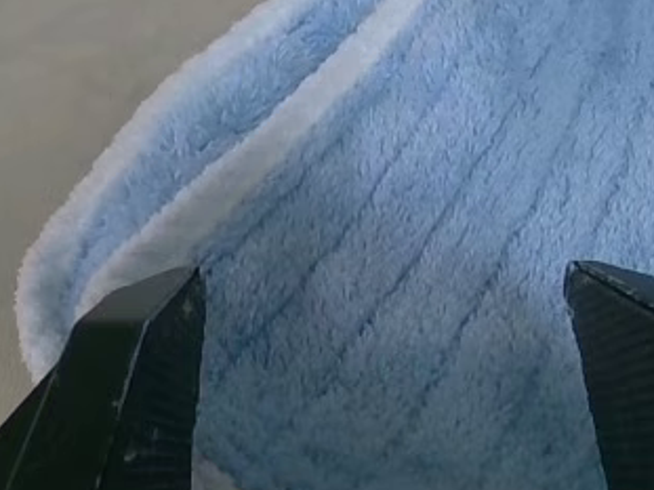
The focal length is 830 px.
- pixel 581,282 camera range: 10.0 cm
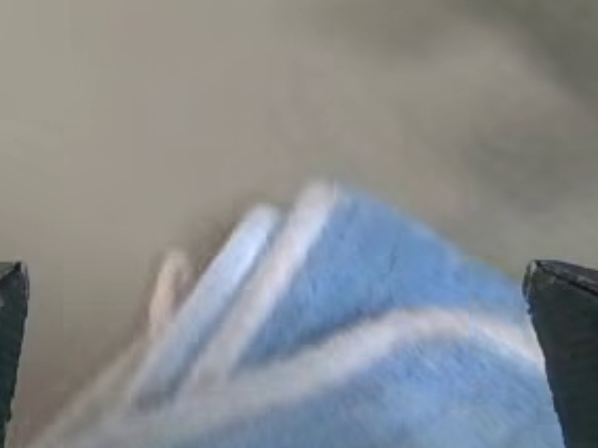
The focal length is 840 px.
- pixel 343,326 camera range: 20.7 cm
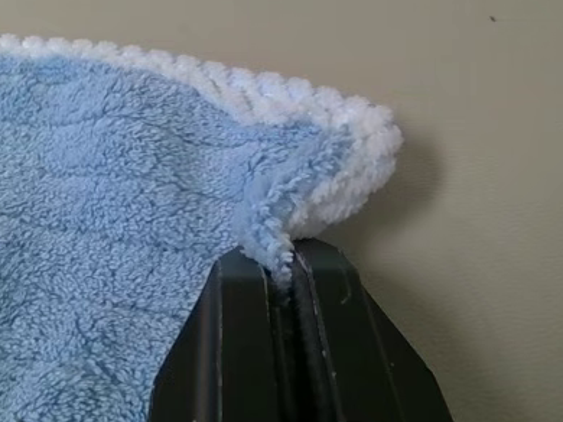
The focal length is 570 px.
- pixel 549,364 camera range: 9.6 cm
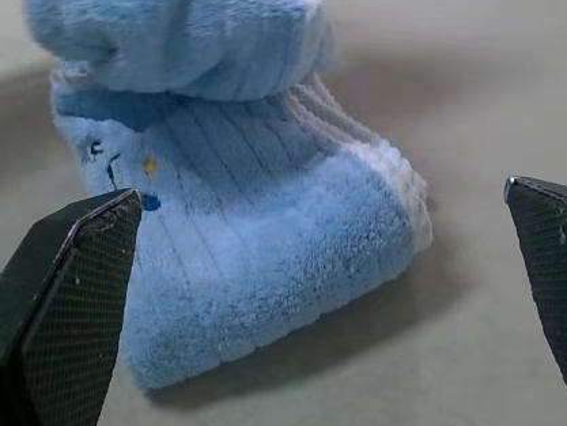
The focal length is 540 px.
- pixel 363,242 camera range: 16.8 cm
